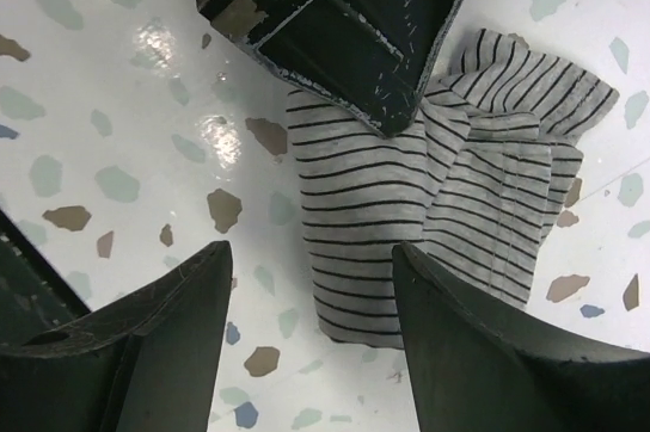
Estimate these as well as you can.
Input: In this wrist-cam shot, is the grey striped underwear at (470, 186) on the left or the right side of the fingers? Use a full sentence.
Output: For alignment with the grey striped underwear at (470, 186), the direction of travel is right.
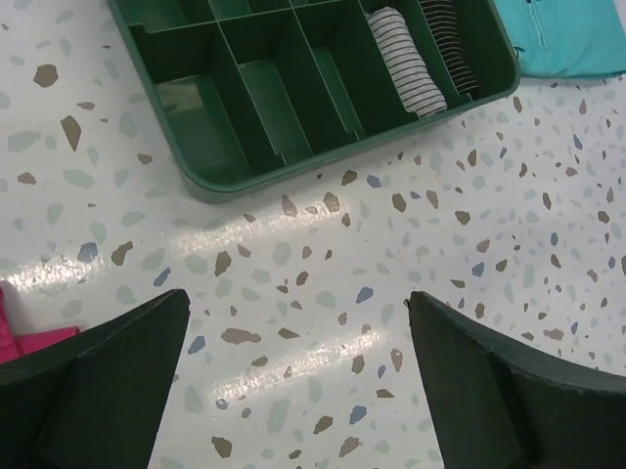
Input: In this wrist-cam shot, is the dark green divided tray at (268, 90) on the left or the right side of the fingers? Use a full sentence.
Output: For alignment with the dark green divided tray at (268, 90), the direction of travel is left.
